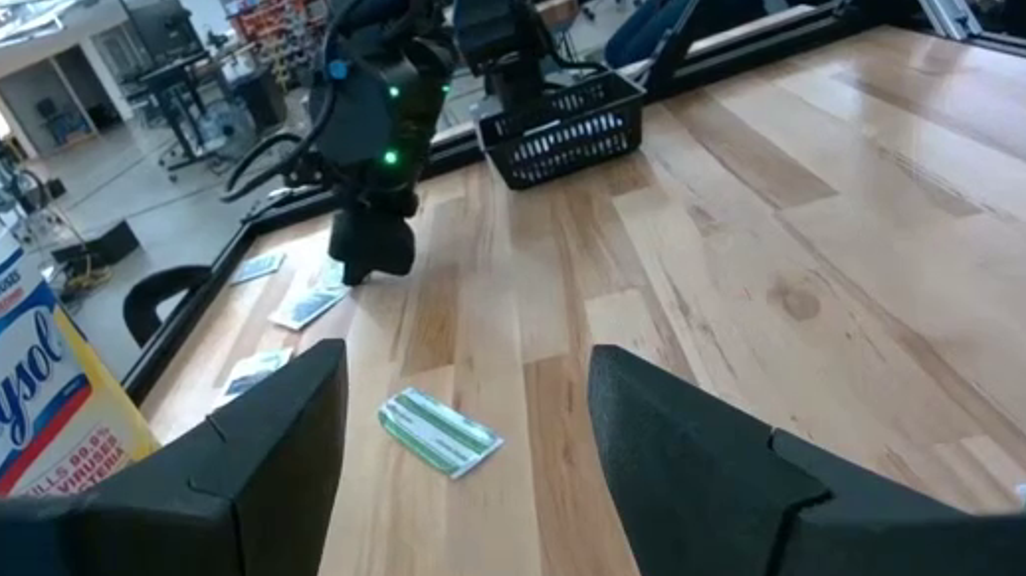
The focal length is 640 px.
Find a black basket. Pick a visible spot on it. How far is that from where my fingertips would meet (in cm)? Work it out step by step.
Where the fingertips would meet: at (482, 378), depth ~ 11.0 cm
Black basket: at (573, 131), depth ~ 63.5 cm
Forward = object depth - fingertip depth = 63.5 - 11.0 = 52.5 cm
Right of the fingertips ~ 13.9 cm
Down from the fingertips ~ -15.2 cm
Straight-line distance = sqrt(forward**2 + right**2 + down**2) = sqrt(52.5**2 + 13.9**2 + (-15.2)**2) = 56.4 cm
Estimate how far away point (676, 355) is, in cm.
35.3
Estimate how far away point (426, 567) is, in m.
0.29
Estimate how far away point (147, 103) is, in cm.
501.3
